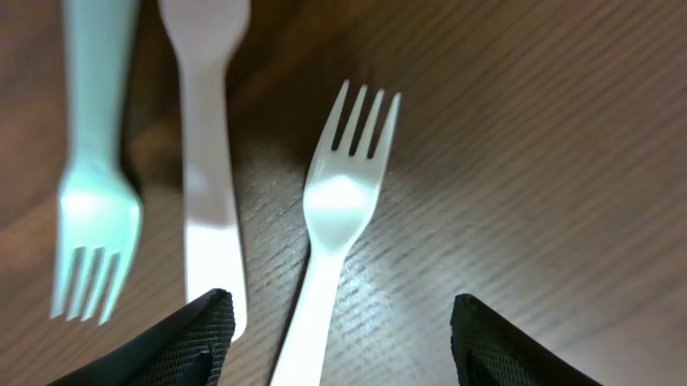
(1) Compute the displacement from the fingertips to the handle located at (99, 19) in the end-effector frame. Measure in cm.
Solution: left by 7.3 centimetres, up by 7.5 centimetres, forward by 4.4 centimetres
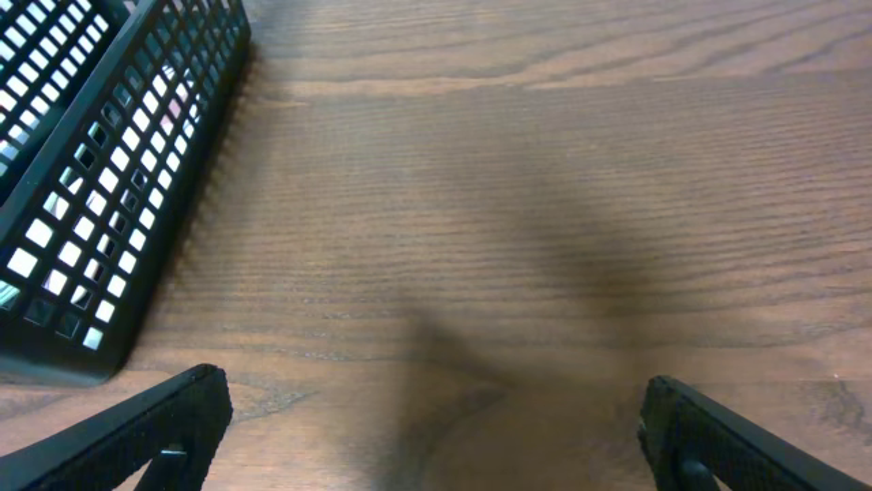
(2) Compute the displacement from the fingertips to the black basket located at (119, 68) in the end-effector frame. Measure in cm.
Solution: left by 13.7 centimetres, up by 6.1 centimetres, forward by 13.1 centimetres
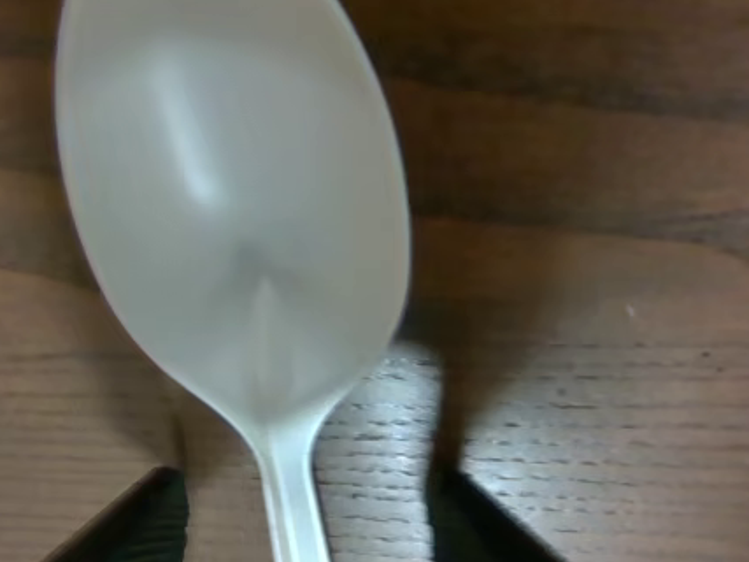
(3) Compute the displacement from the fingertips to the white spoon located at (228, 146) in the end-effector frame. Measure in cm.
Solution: left by 0.8 centimetres, up by 5.8 centimetres, back by 0.2 centimetres
